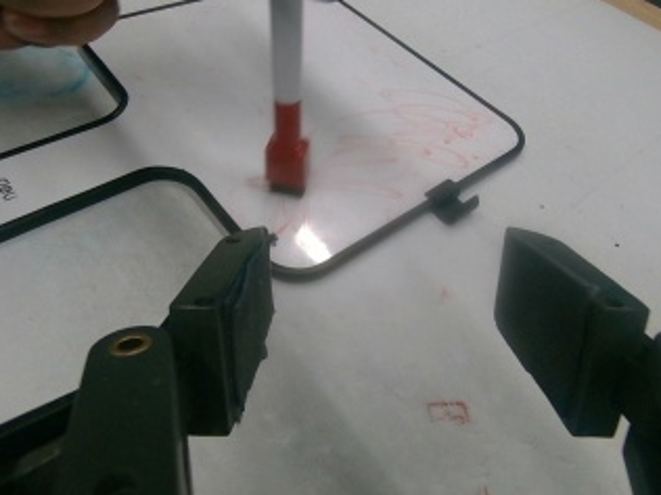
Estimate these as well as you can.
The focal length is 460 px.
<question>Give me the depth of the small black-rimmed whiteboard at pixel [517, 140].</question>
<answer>Approximately 23.4cm.</answer>
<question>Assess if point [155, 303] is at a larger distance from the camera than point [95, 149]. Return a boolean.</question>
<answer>false</answer>
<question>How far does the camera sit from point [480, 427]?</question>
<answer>It's roughly 14.7cm from the lens.</answer>
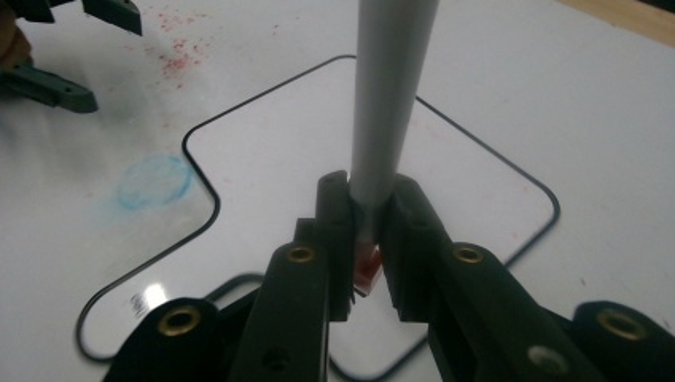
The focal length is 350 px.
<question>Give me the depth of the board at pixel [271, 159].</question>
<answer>Approximately 22.9cm.</answer>
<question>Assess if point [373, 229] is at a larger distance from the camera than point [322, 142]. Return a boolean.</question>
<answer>false</answer>
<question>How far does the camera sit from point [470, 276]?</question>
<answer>It's roughly 6.5cm from the lens.</answer>
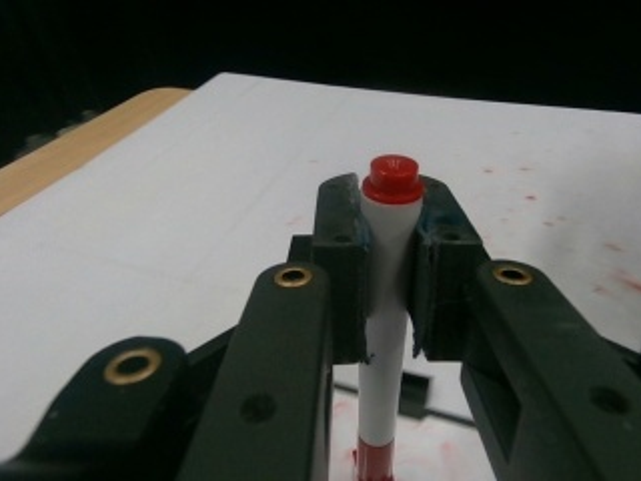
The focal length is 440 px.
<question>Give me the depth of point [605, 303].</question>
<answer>Approximately 20.1cm.</answer>
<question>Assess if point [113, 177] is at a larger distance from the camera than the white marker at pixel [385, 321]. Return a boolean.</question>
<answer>true</answer>
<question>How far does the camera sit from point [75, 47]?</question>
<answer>It's roughly 107.5cm from the lens.</answer>
